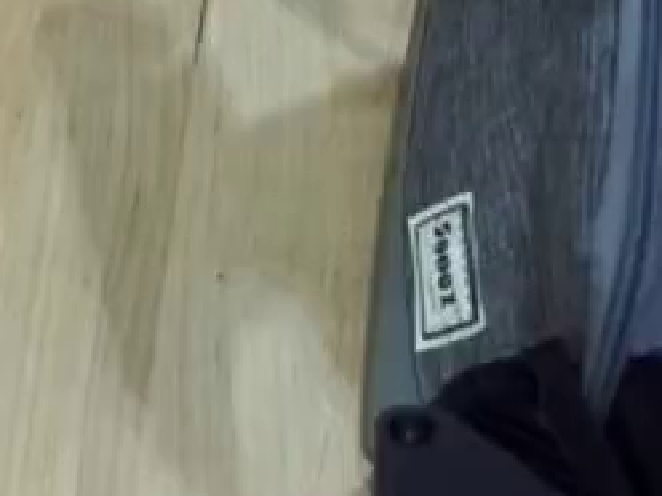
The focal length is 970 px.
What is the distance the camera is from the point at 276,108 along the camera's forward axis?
0.310 meters

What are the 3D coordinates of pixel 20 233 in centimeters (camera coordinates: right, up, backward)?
(-8.9, 0.4, -28.1)

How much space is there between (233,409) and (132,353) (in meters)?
0.032

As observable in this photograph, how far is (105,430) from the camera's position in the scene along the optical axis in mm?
254

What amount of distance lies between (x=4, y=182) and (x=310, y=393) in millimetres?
110

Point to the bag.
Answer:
(537, 156)

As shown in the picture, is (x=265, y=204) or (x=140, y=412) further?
(x=265, y=204)

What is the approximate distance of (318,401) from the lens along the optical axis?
0.866 feet

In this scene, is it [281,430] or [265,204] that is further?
[265,204]

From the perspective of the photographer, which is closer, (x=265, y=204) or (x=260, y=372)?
(x=260, y=372)

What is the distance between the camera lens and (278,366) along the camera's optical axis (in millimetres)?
268

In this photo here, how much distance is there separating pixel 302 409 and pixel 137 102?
4.41 inches

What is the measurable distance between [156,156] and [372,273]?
75 millimetres

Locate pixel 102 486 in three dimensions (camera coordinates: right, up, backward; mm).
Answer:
(-58, -61, -247)

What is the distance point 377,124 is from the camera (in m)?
0.311

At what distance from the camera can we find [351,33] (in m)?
0.328

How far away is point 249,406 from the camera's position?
0.857 ft

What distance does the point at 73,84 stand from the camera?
12.09 inches
